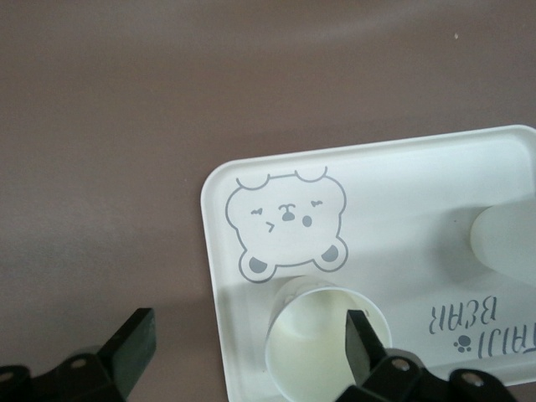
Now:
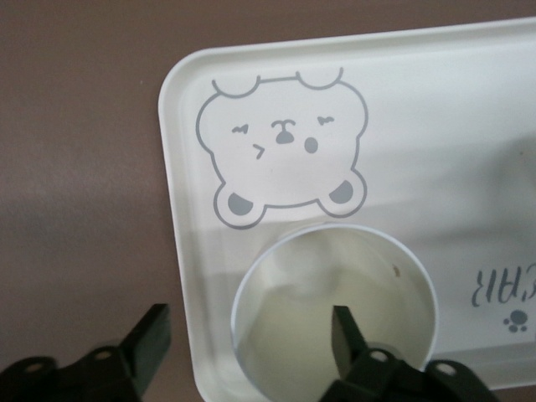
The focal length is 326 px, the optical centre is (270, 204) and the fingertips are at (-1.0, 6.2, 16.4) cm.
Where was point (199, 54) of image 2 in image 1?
[228, 163]
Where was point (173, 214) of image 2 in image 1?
[212, 275]
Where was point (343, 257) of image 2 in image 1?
[334, 307]
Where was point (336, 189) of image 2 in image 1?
[326, 252]
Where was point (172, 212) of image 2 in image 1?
[211, 273]
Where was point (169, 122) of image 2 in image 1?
[208, 209]
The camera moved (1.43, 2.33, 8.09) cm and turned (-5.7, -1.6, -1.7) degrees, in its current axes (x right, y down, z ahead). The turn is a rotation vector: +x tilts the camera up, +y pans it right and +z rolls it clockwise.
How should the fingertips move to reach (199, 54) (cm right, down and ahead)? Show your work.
In image 1: (228, 163)
Lens distortion: small
With the camera's turn undone = (228, 163) rotated by (5.7, 1.6, 1.7) degrees = (238, 129)
Shift in y = 129 - 54 = 75 px
Pixels from centre = 129 - 204 = -75 px
Depth = (focal length × move down - pixels from centre × move ahead) / shift = (326 × 2.33 - (-75) × 8.09) / 75 = (759.58 - (-606.75)) / 75 = 1366.33 / 75 = 18.2 cm
Right of the camera = (x - centre x) × depth / focal length = (199 - 270) × 18.2 / 326 = -4.0 cm
Down from the camera = (y - centre y) × depth / focal length = (54 - 204) × 18.2 / 326 = -8.4 cm
From the fingertips = (right, down, depth) - fingertips = (-4.0, -8.4, 18.2) - (-1.0, 6.2, 16.4) = (-3.0, -14.6, 1.8) cm
Would the fingertips close on that exact spot? no
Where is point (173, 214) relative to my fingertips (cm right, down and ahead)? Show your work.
In image 1: (212, 275)
Lens distortion: small
With the camera's turn undone = (212, 275) rotated by (5.7, 1.6, 1.7) degrees = (221, 240)
Shift in x = 221 - 173 = 48 px
Pixels from centre = 221 - 270 = -49 px
Depth = (focal length × move right - pixels from centre × move ahead) / shift = (326 × 1.43 - (-49) × 8.09) / 48 = (466.18 - (-396.41)) / 48 = 862.59 / 48 = 18.0 cm
Right of the camera = (x - centre x) × depth / focal length = (173 - 270) × 18.0 / 326 = -5.4 cm
Down from the camera = (y - centre y) × depth / focal length = (214 - 204) × 18.0 / 326 = 0.6 cm
From the fingertips = (right, down, depth) - fingertips = (-5.4, 0.6, 18.0) - (-1.0, 6.2, 16.4) = (-4.4, -5.6, 1.6) cm
Would the fingertips close on that exact spot? no
